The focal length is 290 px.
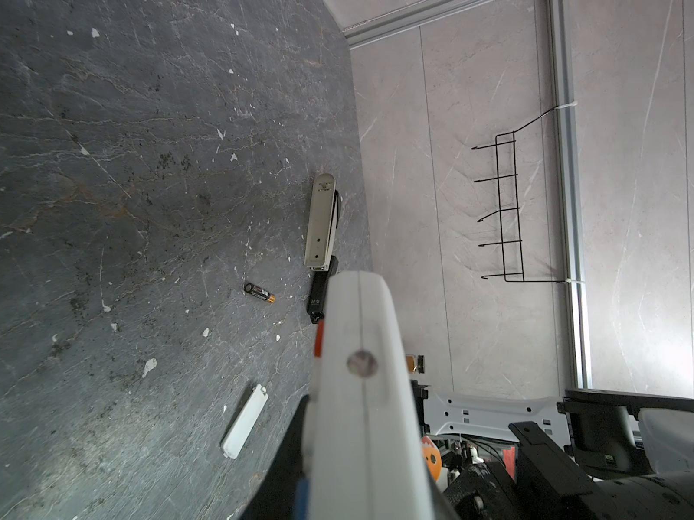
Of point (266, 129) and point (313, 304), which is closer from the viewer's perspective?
point (266, 129)

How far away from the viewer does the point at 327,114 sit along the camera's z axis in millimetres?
562

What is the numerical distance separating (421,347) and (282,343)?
0.57 m

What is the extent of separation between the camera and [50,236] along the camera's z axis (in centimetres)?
16.6

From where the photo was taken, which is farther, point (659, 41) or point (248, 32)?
point (659, 41)

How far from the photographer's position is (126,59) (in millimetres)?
208

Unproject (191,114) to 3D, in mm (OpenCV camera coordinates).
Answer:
(-141, -123, 259)

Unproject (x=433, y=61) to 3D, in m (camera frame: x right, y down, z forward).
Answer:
(0.222, -0.475, 0.723)

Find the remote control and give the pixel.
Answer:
[362,405]

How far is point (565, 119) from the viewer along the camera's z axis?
62.9 cm

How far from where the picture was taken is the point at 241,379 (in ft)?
0.99

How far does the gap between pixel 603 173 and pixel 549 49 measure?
289 mm

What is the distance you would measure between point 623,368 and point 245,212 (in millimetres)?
886

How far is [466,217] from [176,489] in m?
0.73

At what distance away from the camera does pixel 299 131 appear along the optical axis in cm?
44.7

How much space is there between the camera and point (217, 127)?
0.943 feet

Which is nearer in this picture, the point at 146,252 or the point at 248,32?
the point at 146,252

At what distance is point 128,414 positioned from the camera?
0.20 metres
